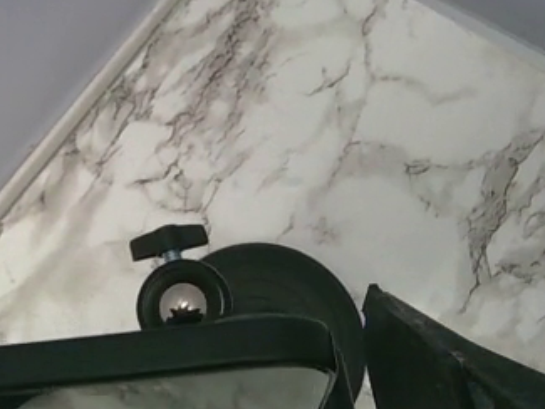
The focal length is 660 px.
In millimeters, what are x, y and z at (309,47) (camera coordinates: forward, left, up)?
(398, -21, 93)

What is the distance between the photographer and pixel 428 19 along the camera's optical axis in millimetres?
395

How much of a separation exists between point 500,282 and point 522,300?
13mm

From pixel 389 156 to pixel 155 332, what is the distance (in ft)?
0.942

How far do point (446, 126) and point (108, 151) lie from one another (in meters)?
0.196

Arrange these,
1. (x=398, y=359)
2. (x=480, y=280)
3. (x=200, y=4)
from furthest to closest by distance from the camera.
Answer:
1. (x=200, y=4)
2. (x=480, y=280)
3. (x=398, y=359)

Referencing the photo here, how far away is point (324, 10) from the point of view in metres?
0.404

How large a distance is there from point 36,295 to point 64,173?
0.250ft

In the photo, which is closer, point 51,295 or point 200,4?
point 51,295

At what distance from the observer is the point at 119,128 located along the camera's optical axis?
0.397 m

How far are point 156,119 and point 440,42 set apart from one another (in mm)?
170

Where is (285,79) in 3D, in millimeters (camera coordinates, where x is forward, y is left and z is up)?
(394, -7, 73)

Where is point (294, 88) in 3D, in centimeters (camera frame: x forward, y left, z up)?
(39.2, -1.2, 6.8)

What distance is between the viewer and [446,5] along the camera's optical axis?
405 millimetres

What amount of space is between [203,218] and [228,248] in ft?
0.092

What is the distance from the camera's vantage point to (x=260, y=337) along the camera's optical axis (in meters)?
0.102

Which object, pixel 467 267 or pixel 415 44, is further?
pixel 415 44

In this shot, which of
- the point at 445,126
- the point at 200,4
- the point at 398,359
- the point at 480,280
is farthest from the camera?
the point at 200,4

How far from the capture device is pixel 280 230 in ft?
1.205

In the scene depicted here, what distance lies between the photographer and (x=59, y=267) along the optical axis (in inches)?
14.76

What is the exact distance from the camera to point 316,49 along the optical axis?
15.64 inches

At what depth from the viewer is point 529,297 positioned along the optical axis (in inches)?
13.52

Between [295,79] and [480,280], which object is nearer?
[480,280]
